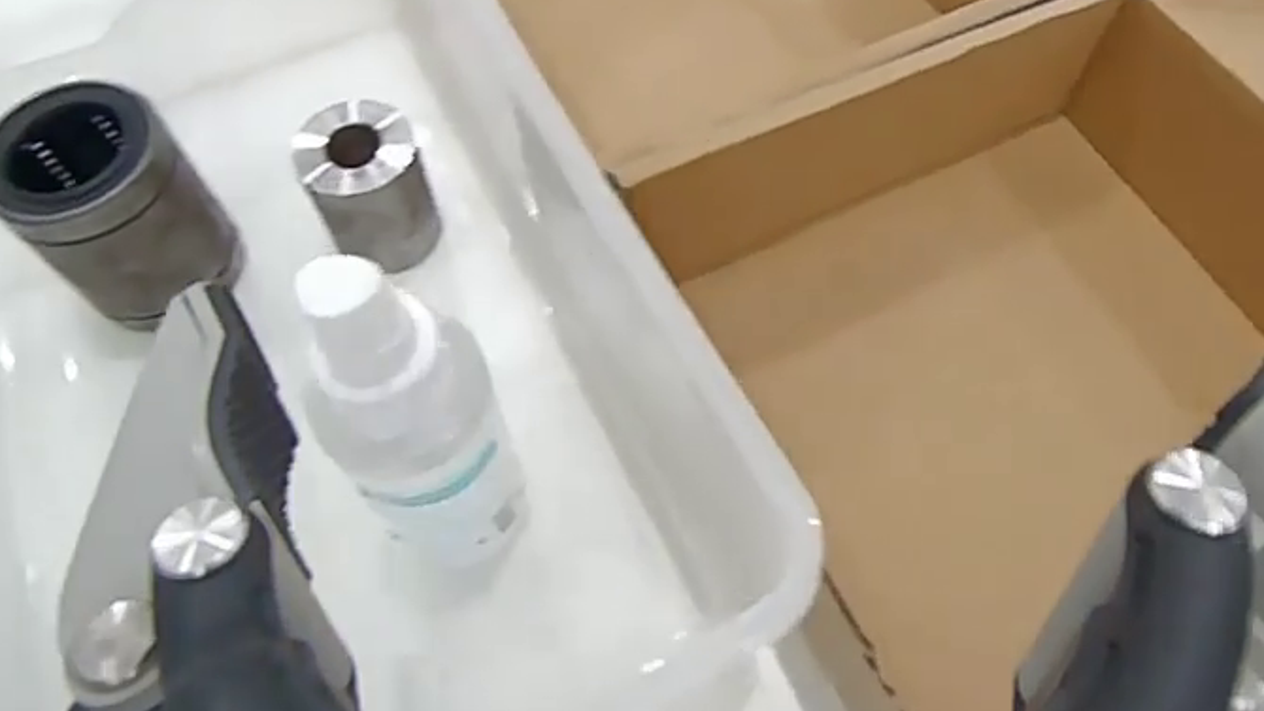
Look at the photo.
[request] width check, the silver metal cylinder vs 0.02 m: is it wider
(A) Yes
(B) No
[reply] A
[request] If I drew a straight line from the silver metal cylinder at (363, 180) to the small white plastic bottle at (425, 417), how long would it be?
(A) 0.071 m
(B) 0.119 m
[reply] B
[request] Between the small white plastic bottle and the silver metal cylinder, which is nearer the lens?
(A) the small white plastic bottle
(B) the silver metal cylinder
[reply] A
[request] Estimate the actual length of the silver metal cylinder.
(A) 0.121 m
(B) 0.239 m
(C) 0.062 m
[reply] C
